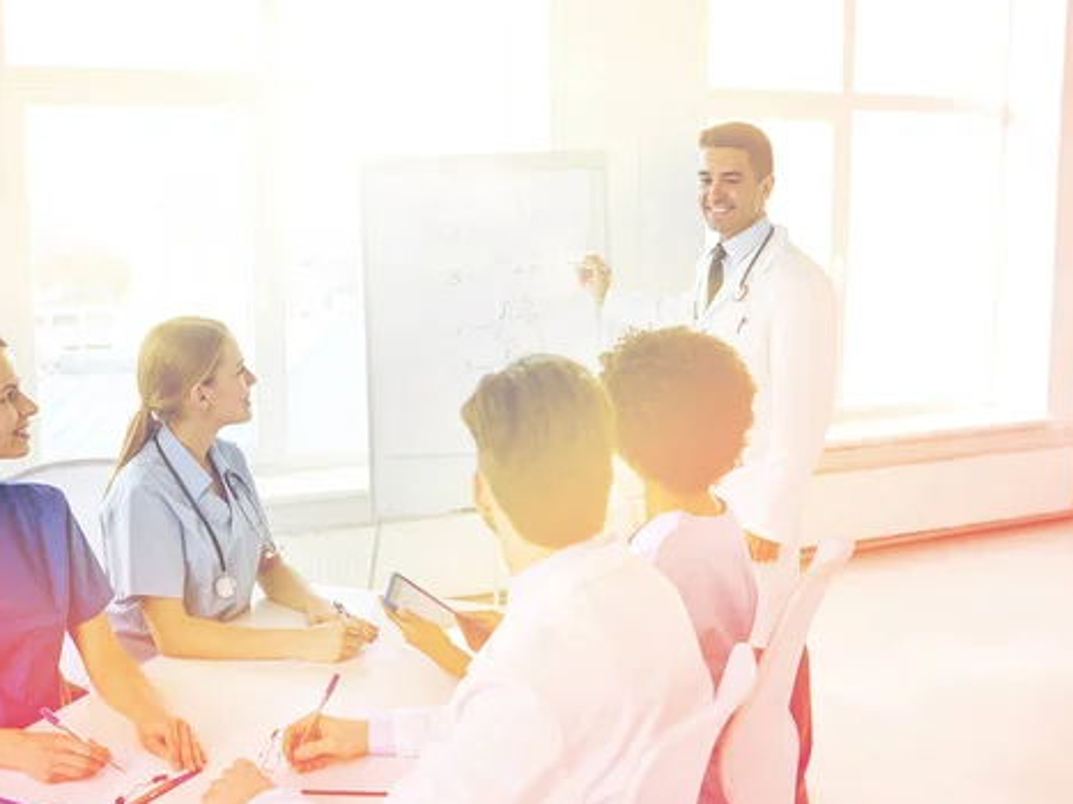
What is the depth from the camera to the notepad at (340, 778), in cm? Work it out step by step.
Edge pixels: (268, 769), (409, 768)
Actual span parallel to the image plane ≈ 17.8 cm
Apparent span = √((409 − 268)² + (769 − 768)²) = 141 px
Focal length ≈ 1210 px
Depth = focal length × actual span ÷ apparent span = 1210 × 17.8 ÷ 141 = 152.8 cm
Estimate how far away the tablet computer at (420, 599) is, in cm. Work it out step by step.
Edge pixels: (388, 581), (458, 626)
Actual span parallel to the image plane ≈ 14.1 cm
Apparent span = √((458 − 388)² + (626 − 581)²) = 83 px
Depth = focal length × actual span ÷ apparent span = 1210 × 14.1 ÷ 83 = 205.6 cm
